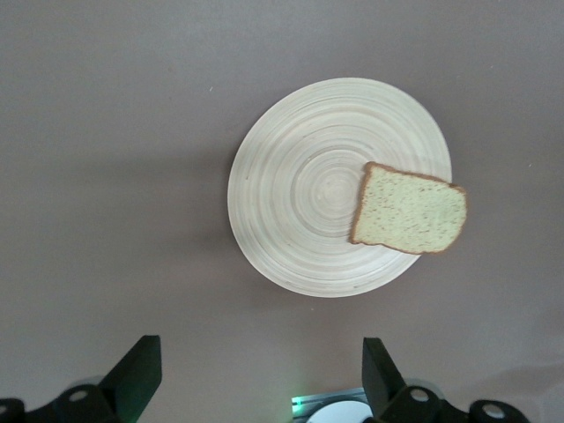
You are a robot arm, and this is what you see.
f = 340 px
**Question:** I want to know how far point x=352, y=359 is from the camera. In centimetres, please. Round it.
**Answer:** 61 centimetres

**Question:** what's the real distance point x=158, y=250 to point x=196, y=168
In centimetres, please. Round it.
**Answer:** 13 centimetres

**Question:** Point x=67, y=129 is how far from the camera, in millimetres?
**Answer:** 406 millimetres

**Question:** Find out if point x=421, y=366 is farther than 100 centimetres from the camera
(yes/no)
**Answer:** no

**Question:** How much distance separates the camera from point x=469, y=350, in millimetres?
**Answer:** 640 millimetres

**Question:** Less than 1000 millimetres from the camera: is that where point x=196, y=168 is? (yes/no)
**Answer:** yes

